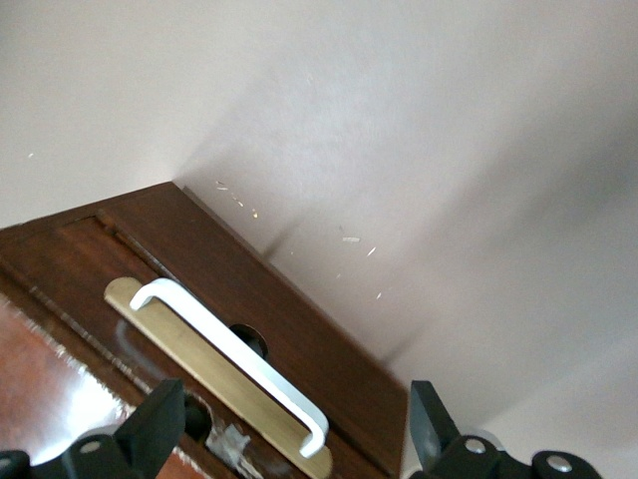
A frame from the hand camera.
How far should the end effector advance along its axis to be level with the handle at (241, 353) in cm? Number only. 9.1
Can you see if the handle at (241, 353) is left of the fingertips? Yep
